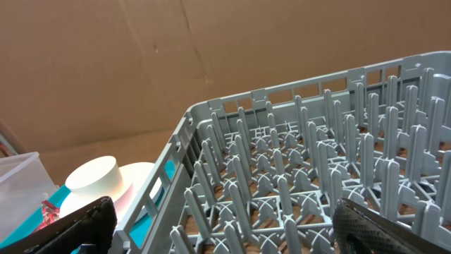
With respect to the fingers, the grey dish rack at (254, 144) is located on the right.
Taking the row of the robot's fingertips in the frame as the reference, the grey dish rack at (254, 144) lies above it.
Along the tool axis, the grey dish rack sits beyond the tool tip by 32.1 cm.
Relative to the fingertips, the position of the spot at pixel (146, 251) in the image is lower.
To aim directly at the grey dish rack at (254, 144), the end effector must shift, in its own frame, down.
